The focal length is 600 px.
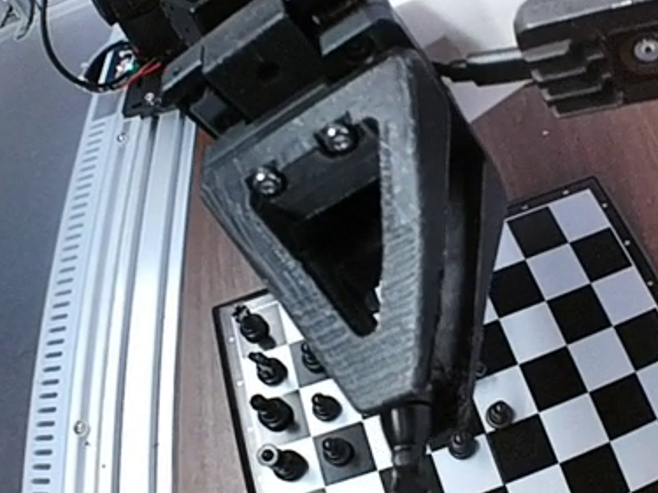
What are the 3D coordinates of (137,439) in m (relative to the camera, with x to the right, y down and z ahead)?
(-0.131, 0.131, 0.378)

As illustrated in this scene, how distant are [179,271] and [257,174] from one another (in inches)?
12.37

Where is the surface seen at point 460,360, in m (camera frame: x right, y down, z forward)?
(0.029, 0.025, 0.127)

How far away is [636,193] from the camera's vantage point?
0.385 m

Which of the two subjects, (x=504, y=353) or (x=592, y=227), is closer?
(x=504, y=353)

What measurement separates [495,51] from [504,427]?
0.227m

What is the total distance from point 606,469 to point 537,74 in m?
0.241

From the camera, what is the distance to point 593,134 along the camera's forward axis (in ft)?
1.375

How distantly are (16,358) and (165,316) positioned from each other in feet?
0.461

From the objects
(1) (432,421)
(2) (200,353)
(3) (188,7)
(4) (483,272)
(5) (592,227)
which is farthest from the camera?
(2) (200,353)

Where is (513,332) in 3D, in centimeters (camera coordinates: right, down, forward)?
(10.9, 5.1, 34.1)

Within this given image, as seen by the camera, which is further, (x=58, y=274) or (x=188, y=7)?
(x=58, y=274)

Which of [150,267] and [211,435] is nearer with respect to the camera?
[211,435]

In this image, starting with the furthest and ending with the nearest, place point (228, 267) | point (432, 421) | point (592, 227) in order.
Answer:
point (228, 267)
point (592, 227)
point (432, 421)

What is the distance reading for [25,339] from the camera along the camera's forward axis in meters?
0.442

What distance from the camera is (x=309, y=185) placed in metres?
0.146

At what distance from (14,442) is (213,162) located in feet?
1.184

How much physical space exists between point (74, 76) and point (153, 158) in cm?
21.1

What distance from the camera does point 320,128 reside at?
0.140 m

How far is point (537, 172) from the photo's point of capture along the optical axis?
413 millimetres

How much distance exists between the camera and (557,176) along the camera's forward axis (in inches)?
16.05

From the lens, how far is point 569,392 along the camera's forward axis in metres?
0.314

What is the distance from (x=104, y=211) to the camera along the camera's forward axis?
0.494 metres
